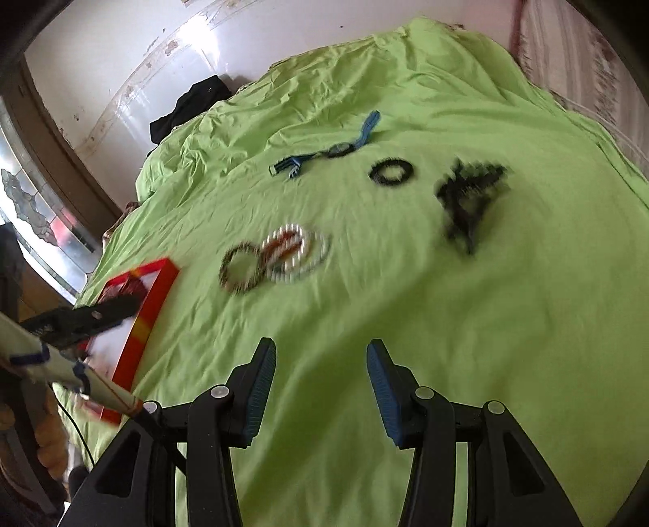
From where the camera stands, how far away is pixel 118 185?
0.979 m

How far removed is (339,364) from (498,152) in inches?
11.85

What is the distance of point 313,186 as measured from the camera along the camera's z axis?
333 mm

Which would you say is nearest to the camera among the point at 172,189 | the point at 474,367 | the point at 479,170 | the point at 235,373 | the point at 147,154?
the point at 235,373

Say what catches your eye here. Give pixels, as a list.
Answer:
- bracelets (276, 253)

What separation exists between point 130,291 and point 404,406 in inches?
16.11

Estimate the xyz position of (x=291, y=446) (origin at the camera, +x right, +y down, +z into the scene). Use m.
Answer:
(-0.018, 0.103, 0.129)

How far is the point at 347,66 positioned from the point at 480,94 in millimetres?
270

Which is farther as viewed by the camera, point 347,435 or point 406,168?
point 406,168

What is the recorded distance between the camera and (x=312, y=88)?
0.402 metres

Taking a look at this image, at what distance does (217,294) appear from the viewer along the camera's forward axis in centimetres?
26.5

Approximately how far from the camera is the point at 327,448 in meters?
0.125

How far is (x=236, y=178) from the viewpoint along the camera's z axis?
0.467 meters

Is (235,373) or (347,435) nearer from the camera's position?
(235,373)

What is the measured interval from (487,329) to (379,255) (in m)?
0.111

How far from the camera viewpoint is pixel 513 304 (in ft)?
0.428

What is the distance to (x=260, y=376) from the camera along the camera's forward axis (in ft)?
0.289

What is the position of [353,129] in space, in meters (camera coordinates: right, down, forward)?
(0.062, -0.280, 0.400)
